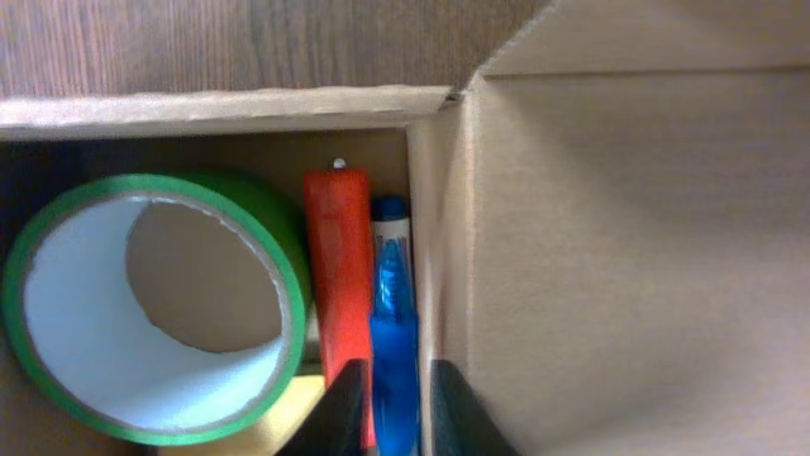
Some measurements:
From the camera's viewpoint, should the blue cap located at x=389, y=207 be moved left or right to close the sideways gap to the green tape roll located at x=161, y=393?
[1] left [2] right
1
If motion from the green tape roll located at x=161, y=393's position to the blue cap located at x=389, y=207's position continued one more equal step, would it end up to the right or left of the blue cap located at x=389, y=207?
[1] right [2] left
1
